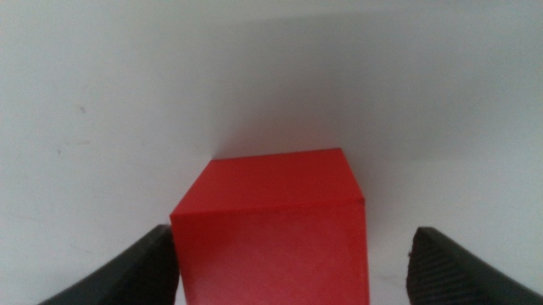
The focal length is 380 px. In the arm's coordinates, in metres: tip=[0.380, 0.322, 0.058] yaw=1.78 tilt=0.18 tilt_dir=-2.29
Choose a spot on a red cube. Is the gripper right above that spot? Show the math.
Red cube: at (271, 229)
Spot straight below the gripper: (292, 253)
Error right in the picture ~ -0.005 m
Error up in the picture ~ 0.014 m
Picture right, in the arm's axes = (cos(yaw), sin(yaw)) = (cos(1.78), sin(1.78)) = (-0.208, 0.978)
Picture up, in the arm's axes = (-sin(yaw), cos(yaw)) = (-0.978, -0.208)
Move = error right * picture right + error up * picture up = -0.005 * (-0.208, 0.978) + 0.014 * (-0.978, -0.208) = (-0.013, -0.008) m
New position = tip + move = (0.380, 0.322) + (-0.013, -0.008) = (0.367, 0.314) m
Length of the move = sqrt((-0.013)**2 + (-0.008)**2) = 0.015 m
Lined up (within 0.02 m)? 0.015 < 0.02, so yes
